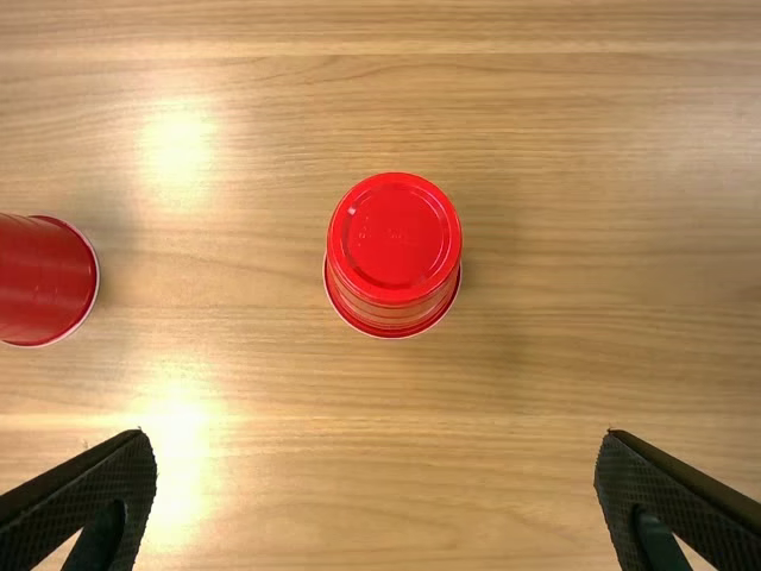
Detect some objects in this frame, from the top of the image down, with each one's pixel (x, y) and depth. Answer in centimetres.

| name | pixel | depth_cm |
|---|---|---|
| red plastic cup | [392, 269] | 21.4 |
| red plastic cup | [50, 276] | 29.3 |

